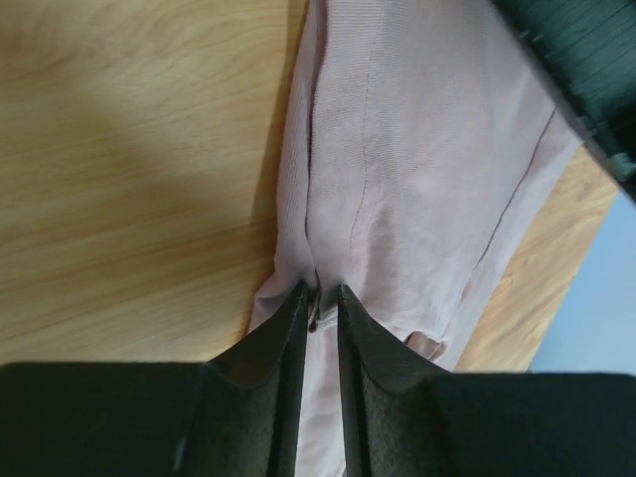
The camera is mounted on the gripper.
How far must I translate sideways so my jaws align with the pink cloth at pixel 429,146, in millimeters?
Right 45 mm.
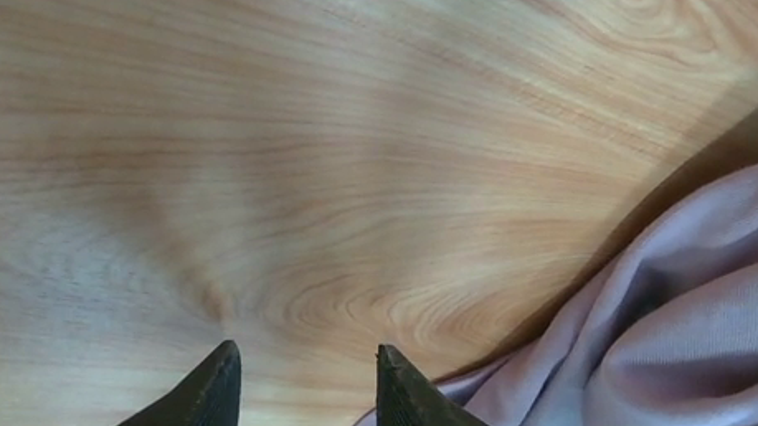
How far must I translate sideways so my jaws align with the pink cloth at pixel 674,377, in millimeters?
Right 95 mm.
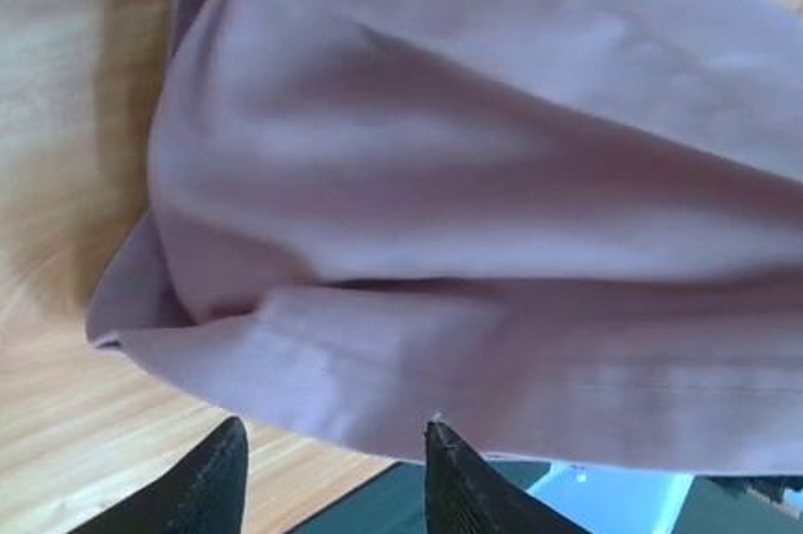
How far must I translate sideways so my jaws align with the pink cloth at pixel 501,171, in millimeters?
Right 43 mm.
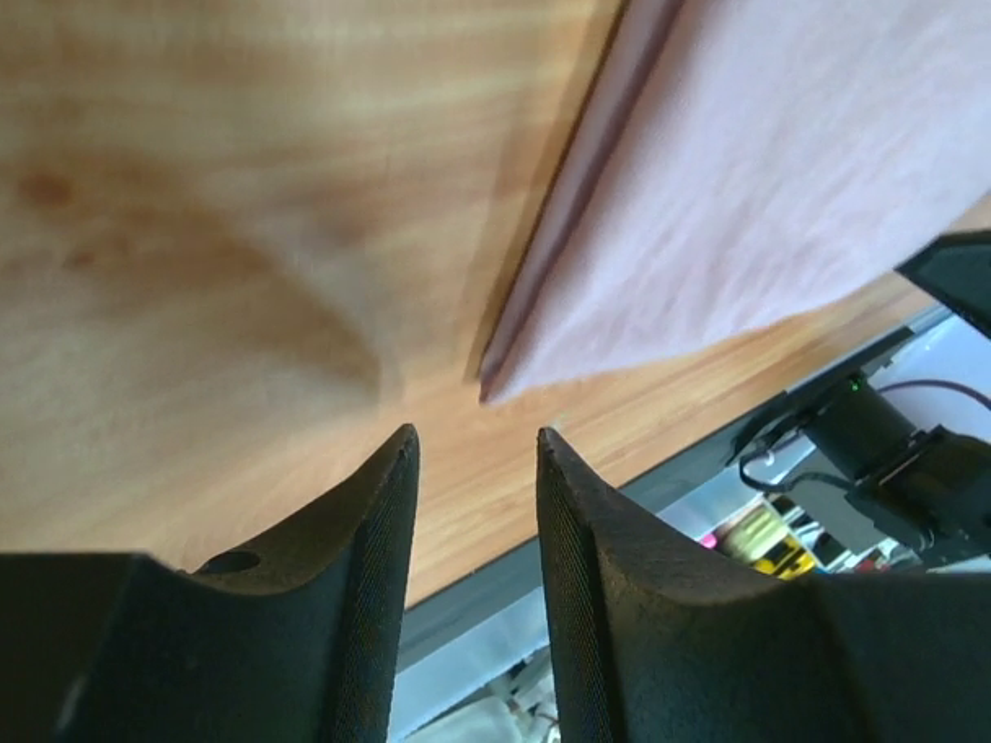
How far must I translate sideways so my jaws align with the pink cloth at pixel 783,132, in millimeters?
Right 67 mm.
